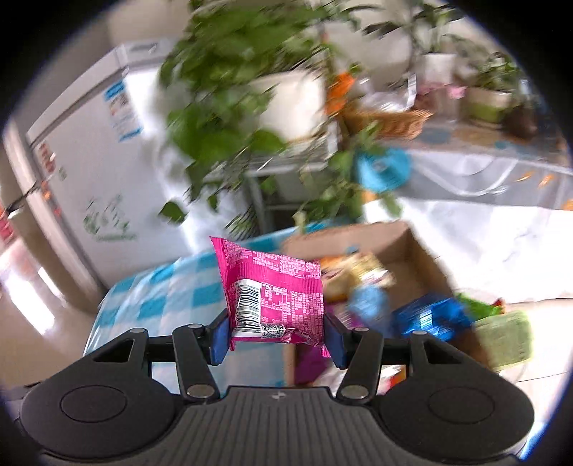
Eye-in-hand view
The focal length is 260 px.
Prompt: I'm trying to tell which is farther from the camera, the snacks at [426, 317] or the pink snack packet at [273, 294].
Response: The snacks is further.

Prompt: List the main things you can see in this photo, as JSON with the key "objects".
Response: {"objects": ["gripper", "packet", "cardboard box", "tablecloth", "leafy plants", "plant pots", "wicker basket"]}

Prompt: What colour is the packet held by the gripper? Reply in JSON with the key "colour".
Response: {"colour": "pink"}

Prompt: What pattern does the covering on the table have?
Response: It has a pale blue and white checked pattern.

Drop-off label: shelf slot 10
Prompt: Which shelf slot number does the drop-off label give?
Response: The label gives shelf slot 10.

